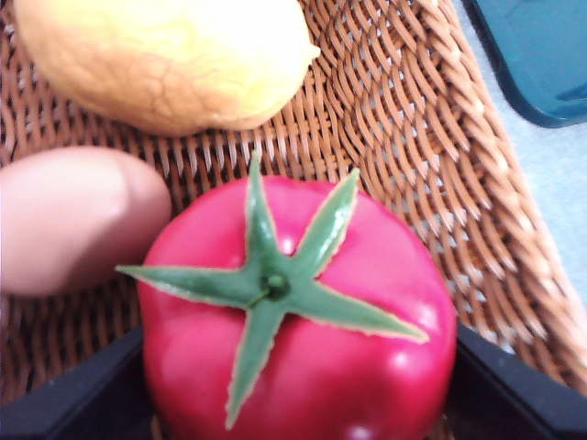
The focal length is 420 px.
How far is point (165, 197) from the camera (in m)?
0.137
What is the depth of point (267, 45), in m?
0.133
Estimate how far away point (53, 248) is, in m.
0.121
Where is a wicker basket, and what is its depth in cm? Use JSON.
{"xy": [441, 137], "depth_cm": 14.2}
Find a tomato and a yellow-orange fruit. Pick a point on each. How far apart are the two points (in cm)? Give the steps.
Tomato: at (367, 367), depth ≈ 7.9 cm
Yellow-orange fruit: at (165, 56), depth ≈ 12.3 cm
Gap in the image plane ≈ 9.2 cm
Depth gap = 12.3 - 7.9 = 4.4 cm
Distance = √(gap in the image plane² + depth gap²) = √(9.2² + 4.4²) = 10.2 cm
